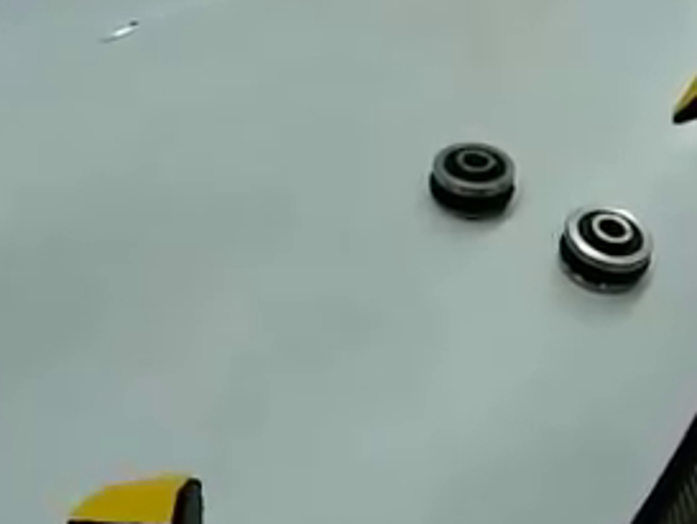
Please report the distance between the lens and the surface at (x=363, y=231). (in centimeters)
Roughly 26.1 centimeters from the viewpoint.
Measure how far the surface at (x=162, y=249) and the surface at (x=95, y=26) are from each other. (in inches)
Around 17.1 inches.
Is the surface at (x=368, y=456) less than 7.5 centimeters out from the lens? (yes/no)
no
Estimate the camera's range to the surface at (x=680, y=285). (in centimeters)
21.9 centimeters or so.
